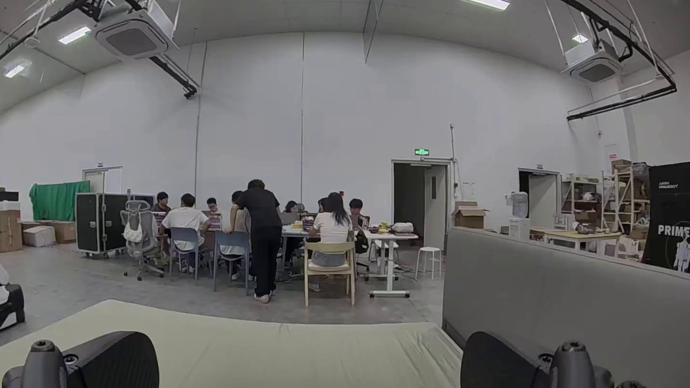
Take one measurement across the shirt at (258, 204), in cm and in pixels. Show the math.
Real size ~ 53.0 cm
Opposite edges: (247, 189), (274, 226)
Apparent size = sqrt((274 - 247)**2 + (226 - 189)**2) = 46 px
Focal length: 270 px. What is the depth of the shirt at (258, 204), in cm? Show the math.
Distance = focal length * real size / apparent size = 270 * 53.0 / 46 = 311.1 cm
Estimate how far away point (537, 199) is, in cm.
611.6
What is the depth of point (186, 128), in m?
6.127
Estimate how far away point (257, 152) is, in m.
6.072
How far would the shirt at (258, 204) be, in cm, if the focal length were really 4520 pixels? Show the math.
Distance = focal length * real size / apparent size = 4520 * 53.0 / 46 = 5207.8 cm
